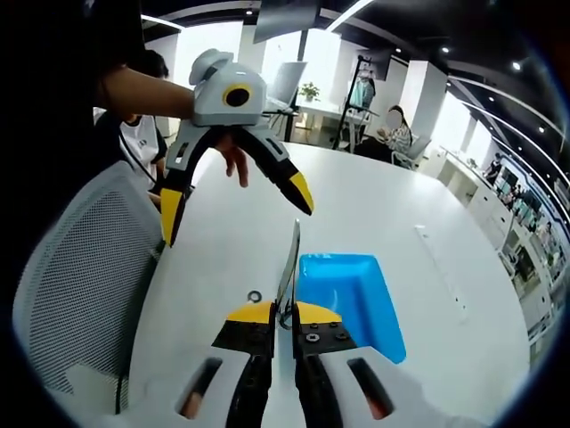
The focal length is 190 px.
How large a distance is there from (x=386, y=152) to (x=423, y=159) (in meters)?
2.447

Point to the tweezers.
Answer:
(289, 259)

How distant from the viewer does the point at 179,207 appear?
0.149 meters

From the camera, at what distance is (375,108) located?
3217 mm

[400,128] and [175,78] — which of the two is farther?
[175,78]

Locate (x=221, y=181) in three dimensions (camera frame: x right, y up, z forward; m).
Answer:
(-0.160, 0.090, 0.439)

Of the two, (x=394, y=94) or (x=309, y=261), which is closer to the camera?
(x=309, y=261)

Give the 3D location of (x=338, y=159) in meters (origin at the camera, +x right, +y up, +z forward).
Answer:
(0.201, 0.225, 0.676)

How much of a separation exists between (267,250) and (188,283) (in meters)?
0.139

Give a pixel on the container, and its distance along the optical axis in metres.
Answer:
(352,299), 0.256 metres

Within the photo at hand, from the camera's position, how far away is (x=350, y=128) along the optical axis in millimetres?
2034

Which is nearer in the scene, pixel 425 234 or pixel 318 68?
pixel 425 234

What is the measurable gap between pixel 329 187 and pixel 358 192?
91mm

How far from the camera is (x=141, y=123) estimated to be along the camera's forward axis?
50.6 centimetres

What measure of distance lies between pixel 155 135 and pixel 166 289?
702 millimetres

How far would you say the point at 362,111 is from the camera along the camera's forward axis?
1.538m

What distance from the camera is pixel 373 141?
1.943 metres

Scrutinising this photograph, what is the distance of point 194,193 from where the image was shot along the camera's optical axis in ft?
1.278

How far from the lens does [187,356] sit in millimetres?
158
